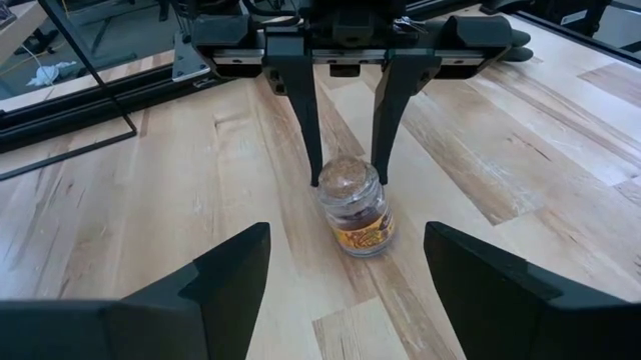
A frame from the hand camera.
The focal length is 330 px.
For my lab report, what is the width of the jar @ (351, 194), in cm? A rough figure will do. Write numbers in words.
Four centimetres.
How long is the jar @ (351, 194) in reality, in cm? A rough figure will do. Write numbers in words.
Seven centimetres.
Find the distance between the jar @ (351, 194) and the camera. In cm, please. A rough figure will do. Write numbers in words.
Nineteen centimetres.
